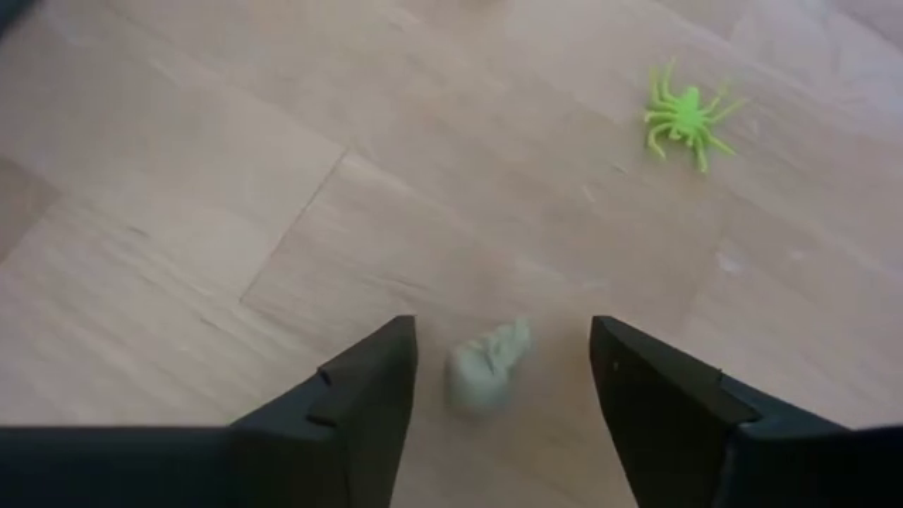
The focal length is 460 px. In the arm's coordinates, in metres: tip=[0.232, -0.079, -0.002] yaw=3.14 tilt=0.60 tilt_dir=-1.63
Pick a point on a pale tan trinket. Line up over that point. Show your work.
Pale tan trinket: pixel (487, 369)
Spot straight below the gripper: (495, 335)
Offset right in the picture ≈ -0.002 m
Offset up in the picture ≈ -0.009 m
Picture right, in the arm's axes = (cos(yaw), sin(yaw)) = (cos(3.14), sin(3.14)) = (-1.000, 0.002)
Picture up, in the arm's axes = (-sin(yaw), cos(yaw)) = (-0.002, -1.000)
Move = offset right · picture right + offset up · picture up = -0.002 · (-1.000, 0.002) + (-0.009) · (-0.002, -1.000) = (0.002, 0.009) m
Goal = tip + move = (0.232, -0.079) + (0.002, 0.009) = (0.234, -0.070) m
Length of the move = √(0.002² + 0.009²) = 0.009 m
Lined up before the move (within 0.02 m)? 0.009 < 0.02, so yes
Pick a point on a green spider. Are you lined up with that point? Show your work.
Green spider: pixel (687, 116)
Spot straight below the gripper: (495, 335)
Offset right in the picture ≈ 0.059 m
Offset up in the picture ≈ 0.064 m
Picture right, in the arm's axes = (cos(yaw), sin(yaw)) = (cos(3.14), sin(3.14)) = (-1.000, 0.002)
Picture up, in the arm's axes = (-sin(yaw), cos(yaw)) = (-0.002, -1.000)
Move = offset right · picture right + offset up · picture up = 0.059 · (-1.000, 0.002) + 0.064 · (-0.002, -1.000) = (-0.059, -0.064) m
Goal = tip + move = (0.232, -0.079) + (-0.059, -0.064) = (0.173, -0.143) m
Length of the move = √((-0.059)² + (-0.064)²) = 0.087 m
Lined up (within 0.02 m)? 0.087 ≥ 0.02, so no
